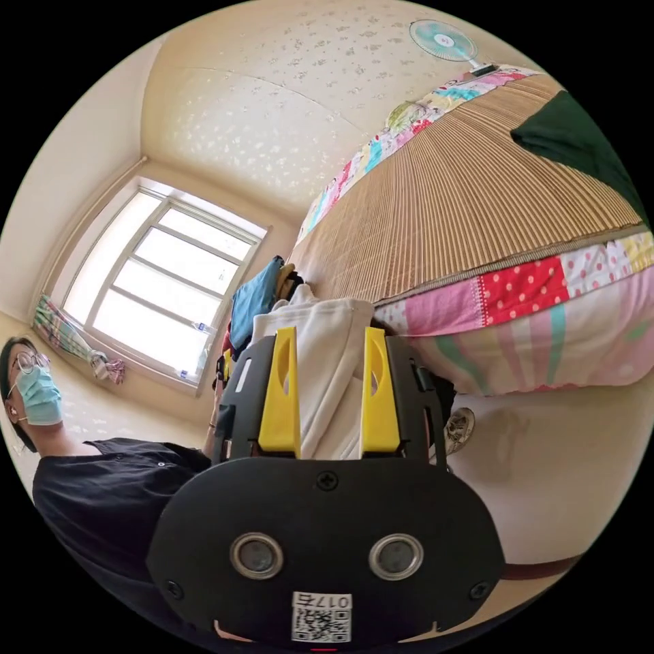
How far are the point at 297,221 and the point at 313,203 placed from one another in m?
0.410

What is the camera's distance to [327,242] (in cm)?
76.1

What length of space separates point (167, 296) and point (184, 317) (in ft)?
0.985

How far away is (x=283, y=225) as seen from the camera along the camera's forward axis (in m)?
2.003

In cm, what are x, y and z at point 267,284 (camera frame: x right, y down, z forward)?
(-20.7, -17.4, 62.2)

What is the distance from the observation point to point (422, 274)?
0.856 feet

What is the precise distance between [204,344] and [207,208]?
1.572m

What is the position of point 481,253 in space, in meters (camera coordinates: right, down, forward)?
(0.195, -0.103, 0.181)

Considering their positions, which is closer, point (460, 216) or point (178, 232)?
point (460, 216)

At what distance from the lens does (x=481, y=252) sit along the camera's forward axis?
0.181 metres

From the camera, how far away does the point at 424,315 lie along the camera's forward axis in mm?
248

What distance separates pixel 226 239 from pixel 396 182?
6.840 feet

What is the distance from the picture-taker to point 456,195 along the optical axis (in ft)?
0.797

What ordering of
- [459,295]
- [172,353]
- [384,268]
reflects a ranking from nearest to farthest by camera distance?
1. [459,295]
2. [384,268]
3. [172,353]

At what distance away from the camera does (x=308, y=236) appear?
117.5 centimetres

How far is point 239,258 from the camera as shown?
1.941 meters

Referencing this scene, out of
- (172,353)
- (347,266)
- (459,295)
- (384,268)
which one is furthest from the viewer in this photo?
(172,353)

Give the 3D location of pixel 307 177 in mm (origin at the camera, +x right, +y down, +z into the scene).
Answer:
(-196, -1533, 1483)

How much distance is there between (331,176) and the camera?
1431 mm

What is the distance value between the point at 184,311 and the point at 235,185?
1517 millimetres

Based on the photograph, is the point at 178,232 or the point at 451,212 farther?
the point at 178,232

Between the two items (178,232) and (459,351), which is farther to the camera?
(178,232)

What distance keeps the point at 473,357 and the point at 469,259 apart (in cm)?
13.8
